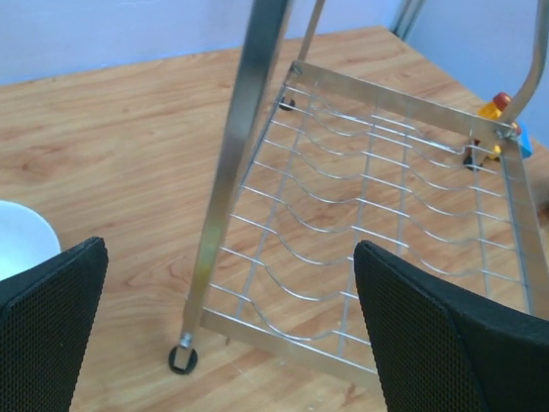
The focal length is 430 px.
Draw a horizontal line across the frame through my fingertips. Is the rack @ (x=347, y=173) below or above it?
Above.

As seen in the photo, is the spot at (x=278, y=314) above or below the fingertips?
Below.

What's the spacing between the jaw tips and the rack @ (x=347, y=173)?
40.4 centimeters.

